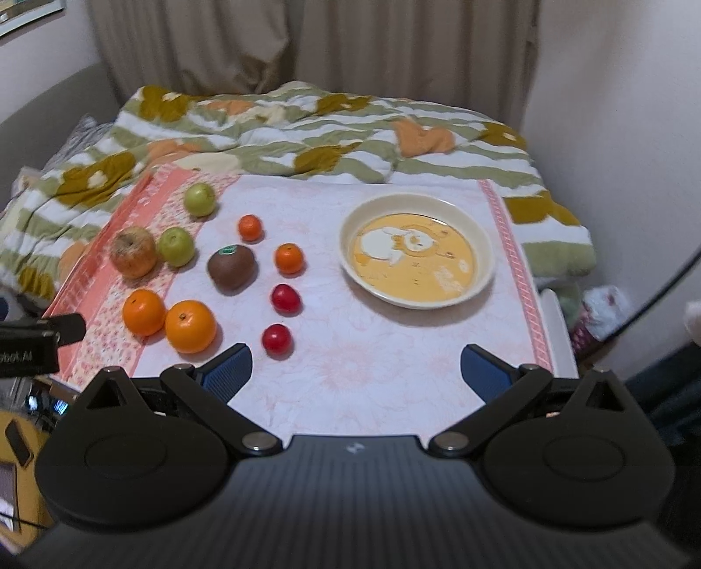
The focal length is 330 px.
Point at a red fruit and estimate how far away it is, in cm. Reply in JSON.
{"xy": [285, 299], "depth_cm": 35.7}
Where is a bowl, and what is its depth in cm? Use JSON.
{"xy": [419, 204], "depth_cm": 47.2}
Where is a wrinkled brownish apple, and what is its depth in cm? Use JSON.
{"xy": [132, 250], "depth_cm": 36.3}
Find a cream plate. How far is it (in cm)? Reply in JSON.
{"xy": [398, 247], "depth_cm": 43.5}
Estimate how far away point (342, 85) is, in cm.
145.6
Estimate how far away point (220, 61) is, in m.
1.221
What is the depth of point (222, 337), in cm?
34.4
